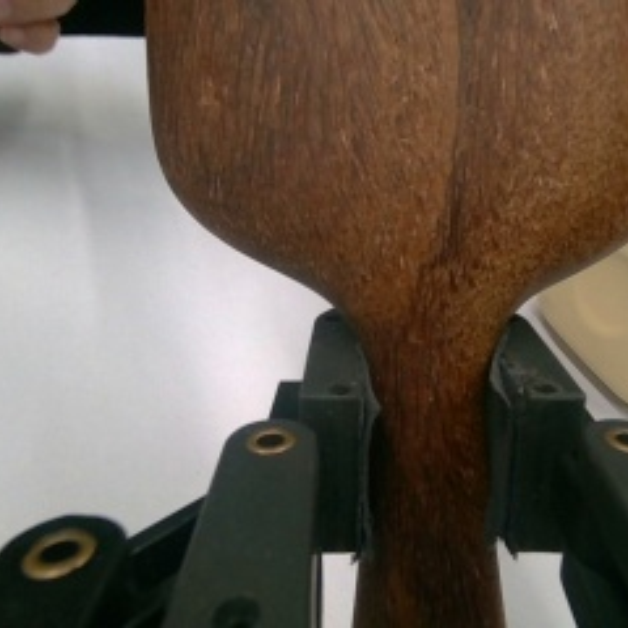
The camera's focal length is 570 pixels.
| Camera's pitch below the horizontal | 44° |
